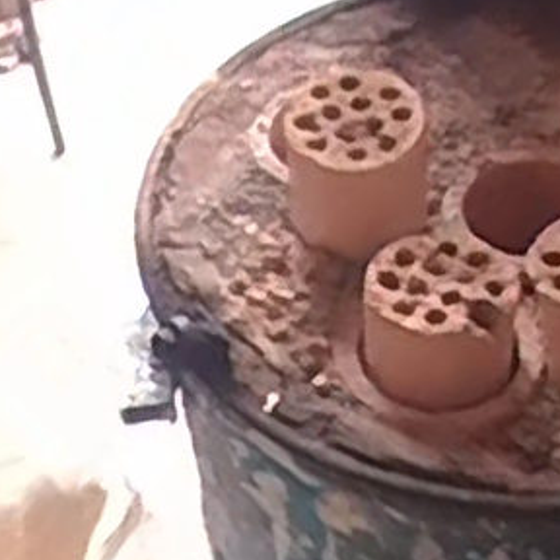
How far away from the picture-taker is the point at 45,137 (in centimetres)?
218.8

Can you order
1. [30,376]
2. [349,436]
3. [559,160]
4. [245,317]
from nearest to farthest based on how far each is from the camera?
1. [349,436]
2. [245,317]
3. [559,160]
4. [30,376]

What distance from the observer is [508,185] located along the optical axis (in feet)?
3.309

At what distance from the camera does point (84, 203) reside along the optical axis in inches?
81.31

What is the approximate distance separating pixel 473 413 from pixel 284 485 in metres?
0.134

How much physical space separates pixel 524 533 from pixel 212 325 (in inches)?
9.37

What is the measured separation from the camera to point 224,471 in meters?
0.929

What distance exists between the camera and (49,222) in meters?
2.040

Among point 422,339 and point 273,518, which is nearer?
point 422,339

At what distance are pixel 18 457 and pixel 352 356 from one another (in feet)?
3.072

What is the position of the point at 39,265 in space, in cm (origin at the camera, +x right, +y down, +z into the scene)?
(-36.6, -2.2, 198.2)

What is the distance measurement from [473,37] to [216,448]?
0.468m

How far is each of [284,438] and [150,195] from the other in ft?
0.864

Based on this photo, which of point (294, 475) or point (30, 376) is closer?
point (294, 475)

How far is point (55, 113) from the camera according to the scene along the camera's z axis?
7.268 feet

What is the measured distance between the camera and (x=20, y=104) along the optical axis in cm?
225.9

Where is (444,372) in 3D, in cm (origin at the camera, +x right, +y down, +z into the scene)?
(10.5, 5.9, 82.3)

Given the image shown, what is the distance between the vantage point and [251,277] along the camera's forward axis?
3.033ft

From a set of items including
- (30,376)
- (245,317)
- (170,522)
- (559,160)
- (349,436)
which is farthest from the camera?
(30,376)

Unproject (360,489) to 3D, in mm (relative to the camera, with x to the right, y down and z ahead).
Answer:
(49, 127, 782)

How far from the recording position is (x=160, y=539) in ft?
5.033

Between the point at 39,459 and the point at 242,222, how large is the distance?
829 millimetres

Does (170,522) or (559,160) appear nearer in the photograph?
(559,160)
